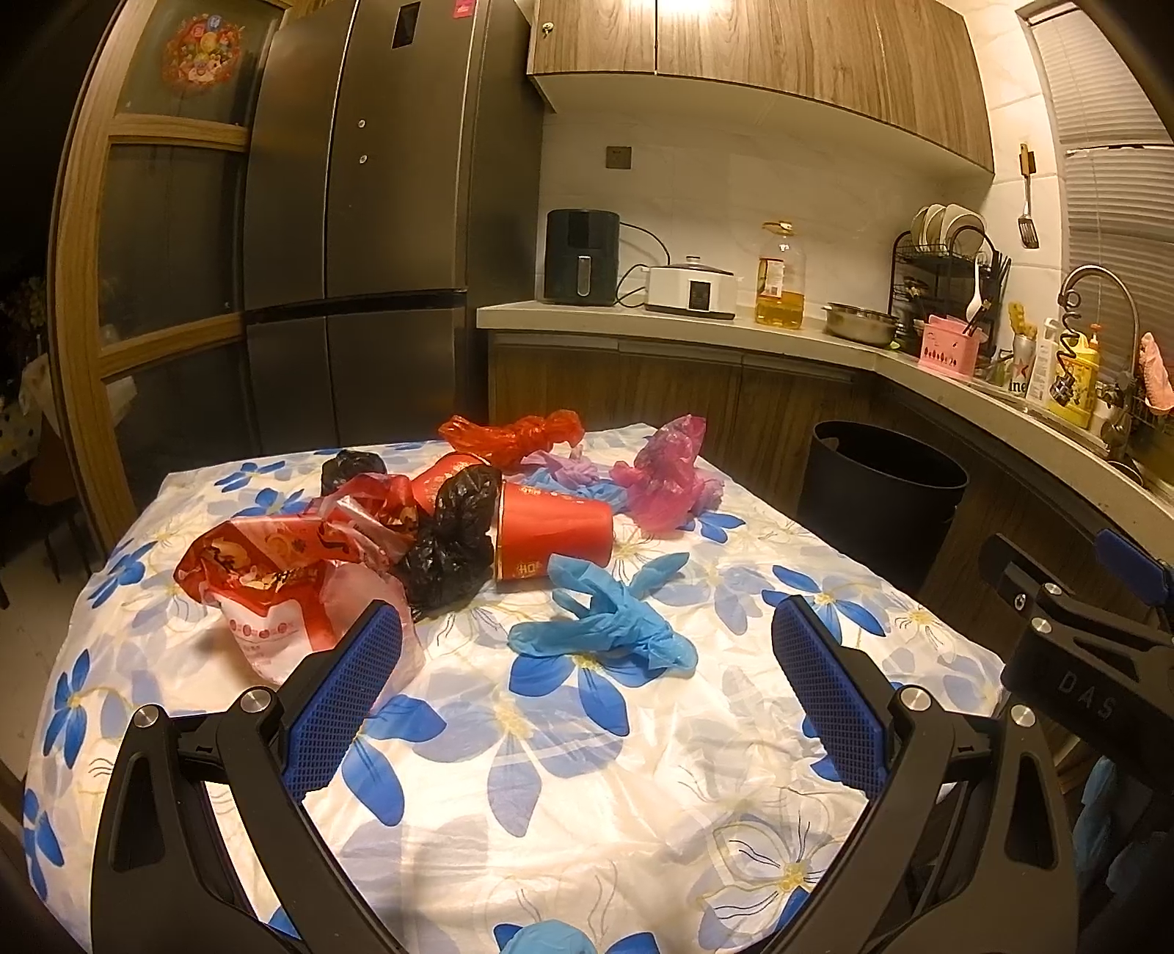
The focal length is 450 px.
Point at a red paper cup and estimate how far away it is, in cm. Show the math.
Pixel: (540, 525)
Opposite edges: (498, 530), (613, 537)
Size in pixels = √((613 - 498)² + (537 - 530)²) = 115 px
True size ≈ 8.4 cm
Depth = focal length × true size / size in pixels = 450 × 8.4 / 115 = 32.9 cm
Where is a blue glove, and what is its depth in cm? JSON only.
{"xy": [613, 621], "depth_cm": 26.6}
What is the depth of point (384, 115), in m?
0.711
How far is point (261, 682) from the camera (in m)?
0.200
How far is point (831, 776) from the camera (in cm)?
19.3
